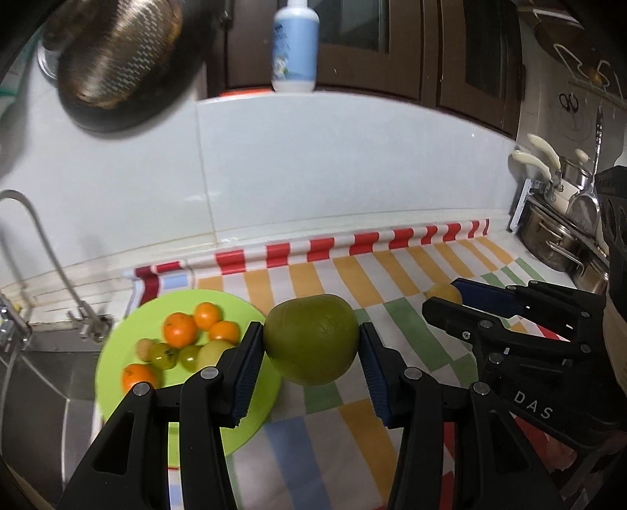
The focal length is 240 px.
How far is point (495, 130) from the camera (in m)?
0.392
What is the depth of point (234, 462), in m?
0.147
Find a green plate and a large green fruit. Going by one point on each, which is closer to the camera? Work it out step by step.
Green plate: pixel (144, 323), depth ~ 24.2 cm
Large green fruit: pixel (310, 335), depth ~ 9.4 cm
Depths: 9.4 < 24.2
Closer to the camera: large green fruit
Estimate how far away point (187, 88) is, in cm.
19.3
